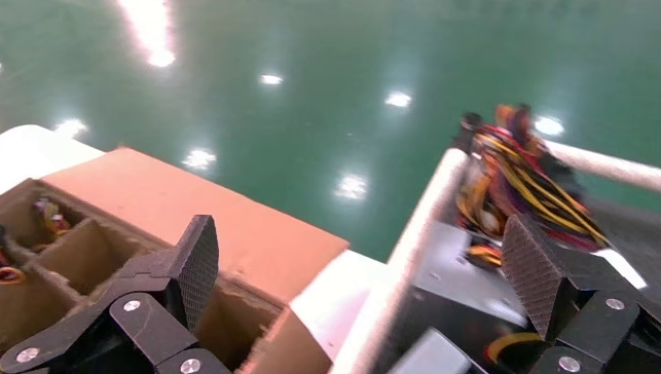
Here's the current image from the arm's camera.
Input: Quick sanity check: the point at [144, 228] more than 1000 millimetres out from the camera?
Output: No
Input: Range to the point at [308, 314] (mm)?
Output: The point at [308, 314] sits about 416 millimetres away.
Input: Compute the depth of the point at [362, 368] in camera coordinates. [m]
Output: Maybe 0.364 metres.
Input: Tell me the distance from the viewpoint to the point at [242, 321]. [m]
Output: About 0.441 metres from the camera.
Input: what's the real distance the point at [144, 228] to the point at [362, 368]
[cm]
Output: ~28.1 centimetres
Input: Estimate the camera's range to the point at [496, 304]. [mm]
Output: It's roughly 320 millimetres from the lens.
